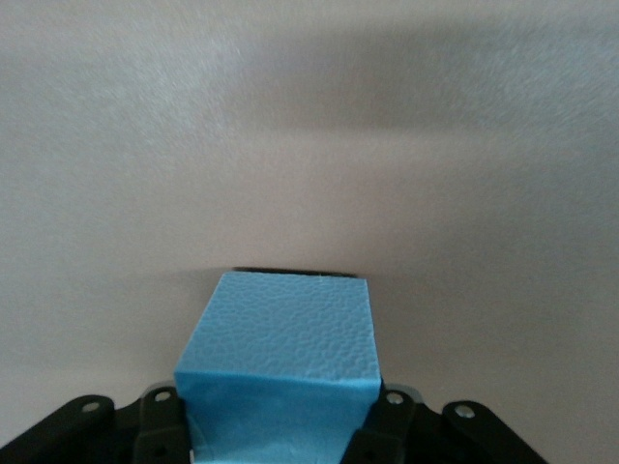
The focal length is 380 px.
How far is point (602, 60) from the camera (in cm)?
11.9
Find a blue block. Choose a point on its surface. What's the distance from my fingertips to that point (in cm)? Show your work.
Where the fingertips would meet: pixel (289, 377), depth ~ 16.4 cm
Blue block: pixel (278, 374), depth ~ 11.0 cm
Forward = object depth - fingertip depth = 11.0 - 16.4 = -5.4 cm
Right of the fingertips ~ 0.0 cm
Down from the fingertips ~ -2.2 cm
Straight-line distance = sqrt(forward**2 + right**2 + down**2) = sqrt((-5.4)**2 + 0.0**2 + (-2.2)**2) = 5.8 cm
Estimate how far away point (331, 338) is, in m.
0.123
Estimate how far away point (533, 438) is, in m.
0.181
